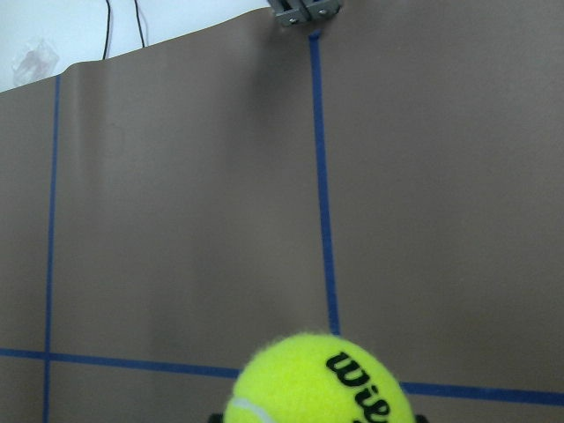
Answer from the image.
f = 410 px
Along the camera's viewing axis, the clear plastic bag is 78.4 centimetres out.
